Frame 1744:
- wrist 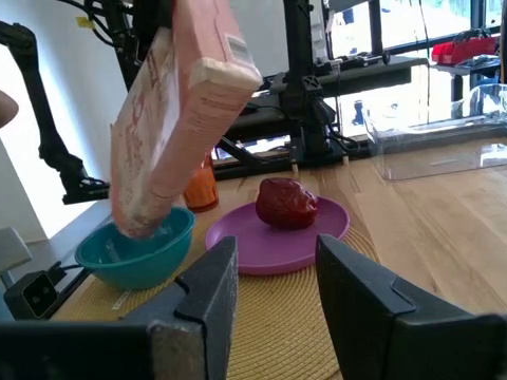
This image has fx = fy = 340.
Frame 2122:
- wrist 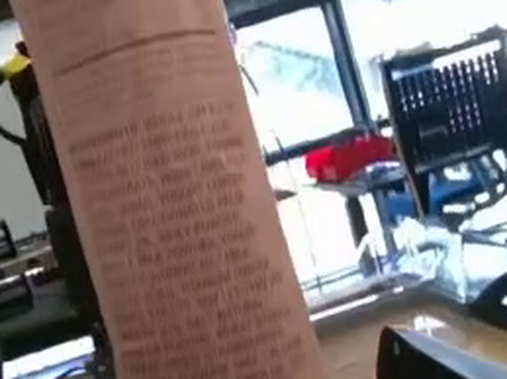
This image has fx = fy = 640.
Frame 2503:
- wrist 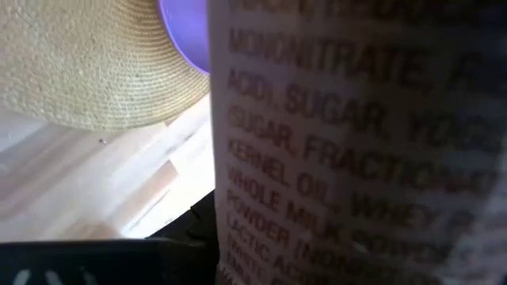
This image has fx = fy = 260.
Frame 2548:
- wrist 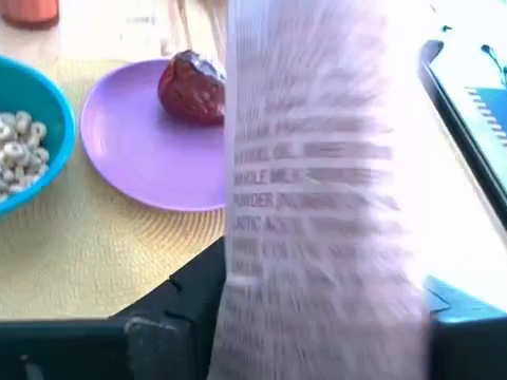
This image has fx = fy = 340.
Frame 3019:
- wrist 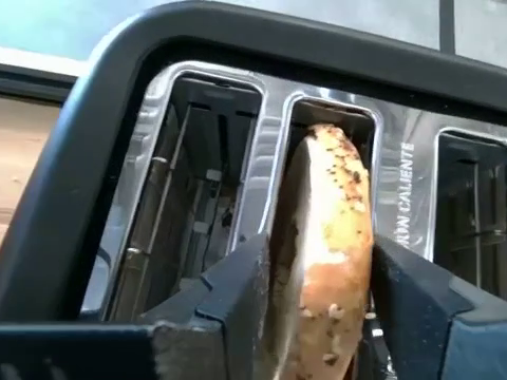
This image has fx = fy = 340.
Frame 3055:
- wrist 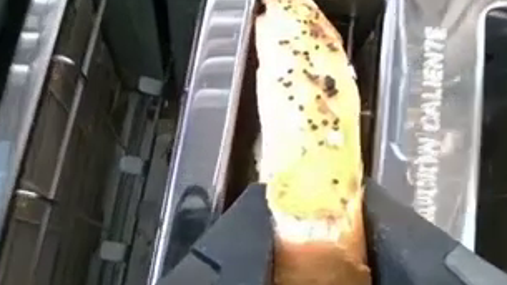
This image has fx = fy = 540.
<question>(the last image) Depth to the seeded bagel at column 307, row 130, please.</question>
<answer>0.094 m.</answer>
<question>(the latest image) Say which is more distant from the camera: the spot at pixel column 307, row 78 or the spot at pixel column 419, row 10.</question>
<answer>The spot at pixel column 419, row 10.</answer>
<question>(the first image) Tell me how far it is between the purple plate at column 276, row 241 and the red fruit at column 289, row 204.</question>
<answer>0.055 m.</answer>
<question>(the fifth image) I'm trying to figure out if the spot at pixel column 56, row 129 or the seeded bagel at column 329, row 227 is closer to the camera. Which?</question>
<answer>The seeded bagel at column 329, row 227.</answer>
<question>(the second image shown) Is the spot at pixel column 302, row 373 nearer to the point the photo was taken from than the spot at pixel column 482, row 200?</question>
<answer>Yes.</answer>
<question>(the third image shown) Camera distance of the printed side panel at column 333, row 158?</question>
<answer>0.049 m.</answer>
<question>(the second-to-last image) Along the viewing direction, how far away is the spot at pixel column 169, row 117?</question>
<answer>0.124 m.</answer>
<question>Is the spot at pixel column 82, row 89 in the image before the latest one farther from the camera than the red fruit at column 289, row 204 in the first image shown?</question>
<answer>No.</answer>
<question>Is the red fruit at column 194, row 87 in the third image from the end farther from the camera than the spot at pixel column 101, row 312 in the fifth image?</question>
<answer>Yes.</answer>
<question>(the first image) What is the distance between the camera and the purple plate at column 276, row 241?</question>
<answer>0.469 m.</answer>
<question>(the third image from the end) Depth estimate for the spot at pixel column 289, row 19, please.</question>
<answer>0.071 m.</answer>
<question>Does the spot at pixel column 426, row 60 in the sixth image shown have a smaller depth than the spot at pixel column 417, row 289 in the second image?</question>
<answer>Yes.</answer>
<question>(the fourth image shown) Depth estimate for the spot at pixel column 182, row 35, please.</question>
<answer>0.474 m.</answer>
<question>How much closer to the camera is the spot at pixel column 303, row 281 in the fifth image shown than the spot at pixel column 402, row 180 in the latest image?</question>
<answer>0.033 m.</answer>
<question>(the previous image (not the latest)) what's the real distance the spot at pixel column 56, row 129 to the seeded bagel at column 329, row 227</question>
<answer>0.088 m.</answer>
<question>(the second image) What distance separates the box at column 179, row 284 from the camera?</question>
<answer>0.135 m.</answer>
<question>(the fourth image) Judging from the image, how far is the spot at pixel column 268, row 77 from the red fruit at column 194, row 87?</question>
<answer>0.289 m.</answer>
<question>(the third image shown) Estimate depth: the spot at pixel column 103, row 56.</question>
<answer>0.240 m.</answer>
